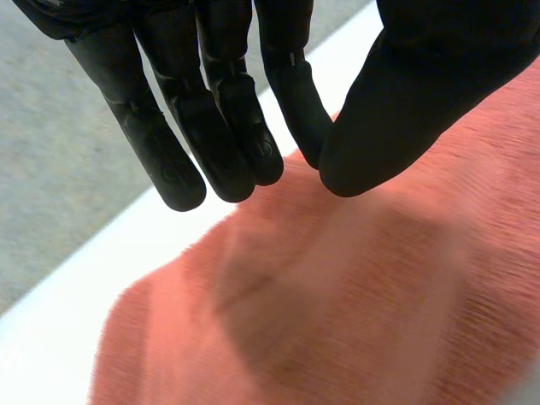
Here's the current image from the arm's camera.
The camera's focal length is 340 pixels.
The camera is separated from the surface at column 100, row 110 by 21.1 inches.
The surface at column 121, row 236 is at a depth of 18.0 inches.
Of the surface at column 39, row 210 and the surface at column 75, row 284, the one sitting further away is the surface at column 39, row 210.
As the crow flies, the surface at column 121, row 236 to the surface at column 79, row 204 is 5.8 inches.
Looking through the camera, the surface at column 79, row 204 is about 21.5 inches away.
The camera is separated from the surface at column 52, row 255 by 21.4 inches.
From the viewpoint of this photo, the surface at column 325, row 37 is 27.0 inches away.
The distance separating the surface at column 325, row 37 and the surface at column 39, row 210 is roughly 24.2 inches.
